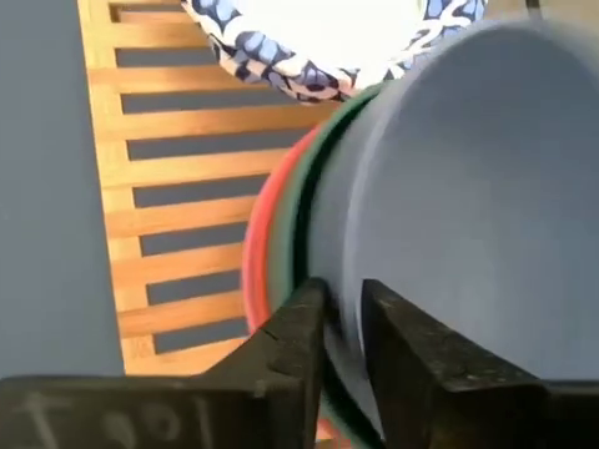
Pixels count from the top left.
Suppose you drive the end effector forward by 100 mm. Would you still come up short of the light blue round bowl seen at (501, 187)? No.
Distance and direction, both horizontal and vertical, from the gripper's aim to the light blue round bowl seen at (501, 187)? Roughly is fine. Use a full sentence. You point straight at the light blue round bowl seen at (501, 187) after moving 69 mm right and 13 mm up.
